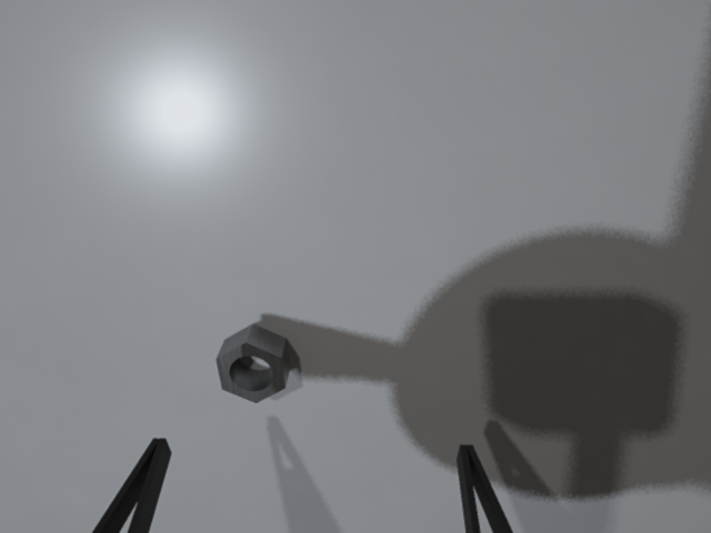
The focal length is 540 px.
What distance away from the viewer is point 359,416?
0.581 ft

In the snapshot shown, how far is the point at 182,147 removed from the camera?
5.47 inches

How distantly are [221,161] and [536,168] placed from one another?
81 mm

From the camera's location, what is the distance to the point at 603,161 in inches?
5.38

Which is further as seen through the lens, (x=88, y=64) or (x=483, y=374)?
(x=483, y=374)

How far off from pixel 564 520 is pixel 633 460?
0.115ft

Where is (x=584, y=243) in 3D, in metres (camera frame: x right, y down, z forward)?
(0.063, -0.006, 0.147)

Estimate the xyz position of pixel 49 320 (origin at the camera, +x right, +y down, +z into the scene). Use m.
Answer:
(-0.094, 0.016, 0.164)

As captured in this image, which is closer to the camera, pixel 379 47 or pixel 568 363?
pixel 379 47

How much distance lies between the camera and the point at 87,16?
0.126 m

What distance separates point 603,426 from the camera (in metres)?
0.175

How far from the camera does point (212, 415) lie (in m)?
0.179

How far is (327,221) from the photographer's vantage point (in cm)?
14.7

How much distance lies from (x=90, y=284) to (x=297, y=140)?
0.251ft

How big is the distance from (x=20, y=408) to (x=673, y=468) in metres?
0.221

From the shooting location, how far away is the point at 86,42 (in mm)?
128

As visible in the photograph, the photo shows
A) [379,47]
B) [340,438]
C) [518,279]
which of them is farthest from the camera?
[340,438]
